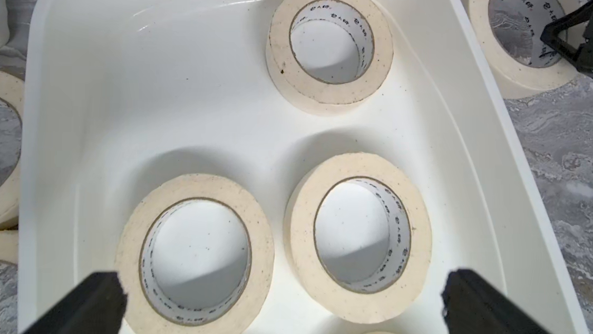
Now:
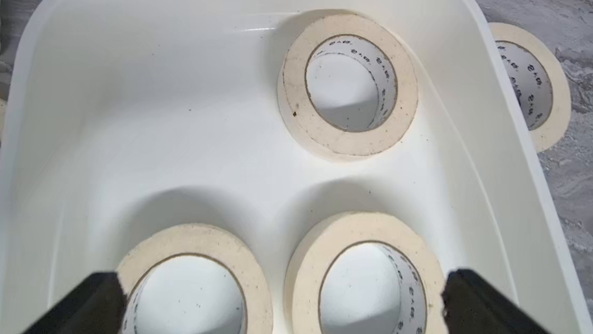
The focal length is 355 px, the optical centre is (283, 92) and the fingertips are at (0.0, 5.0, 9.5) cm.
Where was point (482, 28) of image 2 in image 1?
out of view
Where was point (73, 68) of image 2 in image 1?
[78, 44]
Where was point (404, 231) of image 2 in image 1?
[387, 167]
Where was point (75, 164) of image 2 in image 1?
[87, 131]
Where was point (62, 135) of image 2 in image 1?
[74, 103]
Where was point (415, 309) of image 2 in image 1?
[401, 235]
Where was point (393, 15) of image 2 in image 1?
out of view
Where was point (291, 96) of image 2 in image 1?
[278, 56]
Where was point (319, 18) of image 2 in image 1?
out of view
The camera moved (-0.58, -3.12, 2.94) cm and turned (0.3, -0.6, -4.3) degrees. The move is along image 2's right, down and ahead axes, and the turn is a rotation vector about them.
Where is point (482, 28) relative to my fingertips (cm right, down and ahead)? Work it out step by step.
In image 1: out of view, so can't triangulate
Depth ≈ 26.5 cm
Right of the camera ≈ 14.9 cm
Down from the camera ≈ -4.5 cm
Offset = (right, down, depth) - fingertips = (14.9, -4.5, 26.5) - (0.0, 5.0, 9.5) = (14.9, -9.5, 17.0) cm
Between the fingers? no
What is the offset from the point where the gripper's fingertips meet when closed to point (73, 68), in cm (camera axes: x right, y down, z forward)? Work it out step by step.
In image 1: (78, 44)
Lens distortion: small
With the camera's turn undone = (78, 44) rotated by (-0.3, 0.6, 4.3) degrees = (87, 31)
Shift in y = 31 - 68 = -37 px
Pixels from centre = 31 - 92 = -61 px
Depth = (focal length × move down - pixels from centre × move ahead) / shift = (355 × (-3.12) - (-61) × 2.94) / (-37) = (-1107.6 - (-179.34)) / (-37) = -928.26 / (-37) = 25.1 cm
Right of the camera = (x - centre x) × depth / focal length = (73 - 283) × 25.1 / 355 = -14.8 cm
Down from the camera = (y - centre y) × depth / focal length = (68 - 92) × 25.1 / 355 = -1.7 cm
Offset = (right, down, depth) - fingertips = (-14.8, -1.7, 25.1) - (0.0, 5.0, 9.5) = (-14.8, -6.7, 15.6) cm
Between the fingers? no
